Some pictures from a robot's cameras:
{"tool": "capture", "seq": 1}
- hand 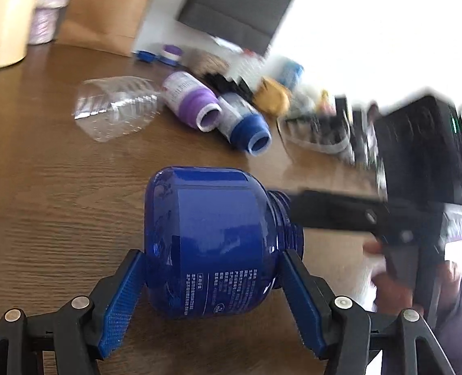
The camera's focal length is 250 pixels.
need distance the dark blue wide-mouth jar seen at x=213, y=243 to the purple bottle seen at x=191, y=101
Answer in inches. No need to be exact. about 10 in
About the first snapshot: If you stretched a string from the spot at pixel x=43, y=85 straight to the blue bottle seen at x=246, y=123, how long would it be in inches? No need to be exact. about 12 in
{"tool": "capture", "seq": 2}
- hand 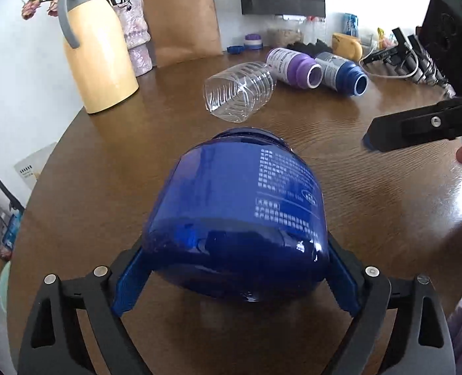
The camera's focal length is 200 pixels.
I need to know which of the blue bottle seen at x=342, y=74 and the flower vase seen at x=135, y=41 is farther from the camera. the flower vase
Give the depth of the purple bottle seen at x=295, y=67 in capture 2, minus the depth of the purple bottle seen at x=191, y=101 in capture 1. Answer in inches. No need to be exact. -2 in
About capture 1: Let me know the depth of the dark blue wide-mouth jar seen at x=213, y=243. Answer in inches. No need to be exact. about 4 in
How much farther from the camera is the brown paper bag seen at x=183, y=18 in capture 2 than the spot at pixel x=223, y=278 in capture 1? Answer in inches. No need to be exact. 12 in
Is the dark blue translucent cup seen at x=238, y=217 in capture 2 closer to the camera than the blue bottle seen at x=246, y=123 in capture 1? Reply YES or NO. YES
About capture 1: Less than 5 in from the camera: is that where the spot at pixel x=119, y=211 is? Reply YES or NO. NO
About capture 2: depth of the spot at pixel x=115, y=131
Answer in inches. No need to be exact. about 11 in
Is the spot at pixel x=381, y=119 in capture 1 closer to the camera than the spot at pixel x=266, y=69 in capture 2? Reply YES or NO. YES
